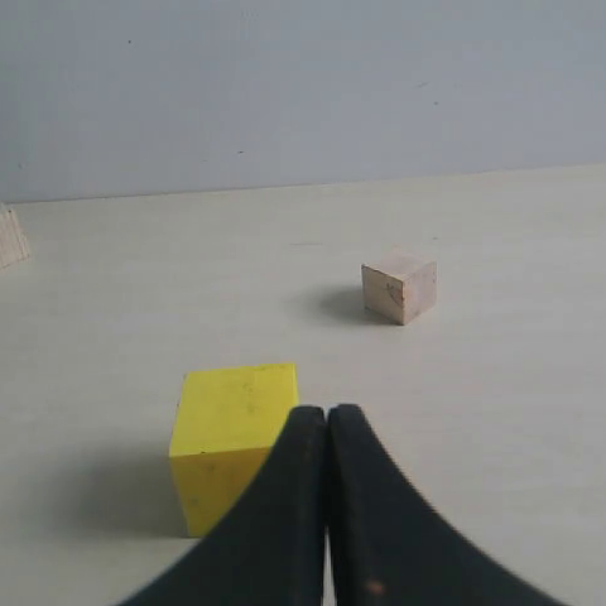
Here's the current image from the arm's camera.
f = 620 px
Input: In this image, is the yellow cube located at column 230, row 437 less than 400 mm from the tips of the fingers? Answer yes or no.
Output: yes
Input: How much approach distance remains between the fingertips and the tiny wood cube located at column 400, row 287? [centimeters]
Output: ~30.8 cm
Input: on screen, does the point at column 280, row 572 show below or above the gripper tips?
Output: below
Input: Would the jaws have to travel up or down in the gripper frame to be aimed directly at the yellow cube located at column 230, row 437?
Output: down
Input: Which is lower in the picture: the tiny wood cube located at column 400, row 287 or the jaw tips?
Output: the jaw tips
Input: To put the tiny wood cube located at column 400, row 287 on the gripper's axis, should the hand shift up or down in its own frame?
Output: down
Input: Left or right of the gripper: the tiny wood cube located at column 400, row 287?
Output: right
